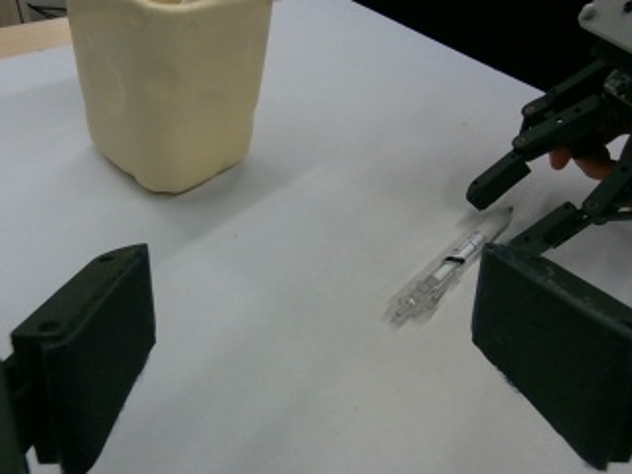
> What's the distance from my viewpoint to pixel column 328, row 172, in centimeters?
31.0 cm
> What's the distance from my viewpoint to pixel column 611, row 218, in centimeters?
24.5 cm
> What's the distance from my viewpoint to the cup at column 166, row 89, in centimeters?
19.6 cm
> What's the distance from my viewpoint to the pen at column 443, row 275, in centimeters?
25.9 cm
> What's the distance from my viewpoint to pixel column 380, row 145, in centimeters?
35.0 cm
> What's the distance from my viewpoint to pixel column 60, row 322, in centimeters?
6.4 cm
